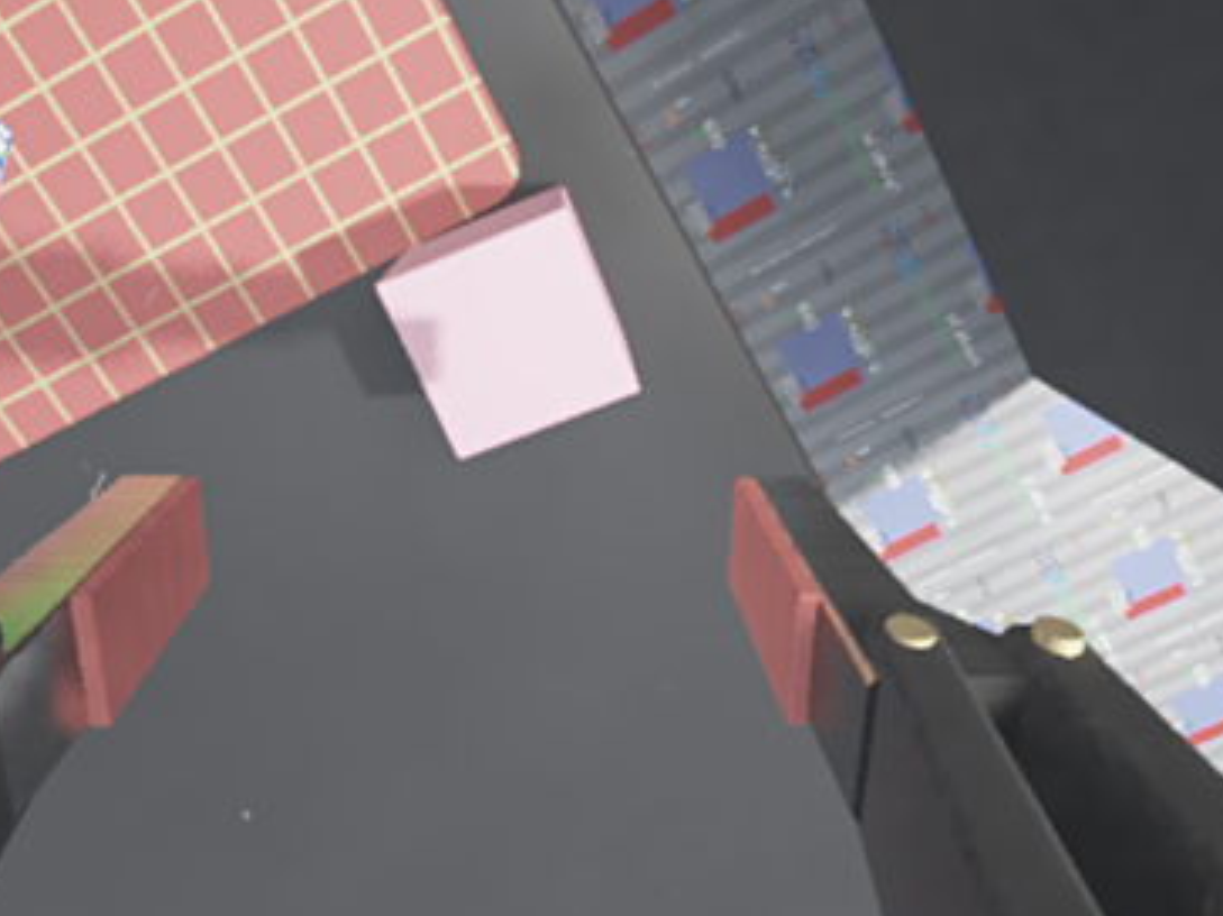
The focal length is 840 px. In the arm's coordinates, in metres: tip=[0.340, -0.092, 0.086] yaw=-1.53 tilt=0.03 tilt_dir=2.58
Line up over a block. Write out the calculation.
Block: at (510, 324)
Going straight down, the gripper lands at: (503, 339)
Error right in the image ~ 0.002 m
Error up in the image ~ 0.004 m
Image right, in the arm's axes = (cos(yaw), sin(yaw)) = (cos(-1.53), sin(-1.53)) = (0.041, -0.999)
Image up, in the arm's axes = (-sin(yaw), cos(yaw)) = (0.999, 0.041)
Move = error right * image right + error up * image up = 0.002 * (0.041, -0.999) + 0.004 * (0.999, 0.041) = (0.004, -0.002) m
New position = tip + move = (0.340, -0.092) + (0.004, -0.002) = (0.344, -0.094) m
Distance to move = sqrt(0.004**2 + (-0.002)**2) = 0.004 m
Already lined up (within 0.02 m)? 0.004 < 0.02, so yes
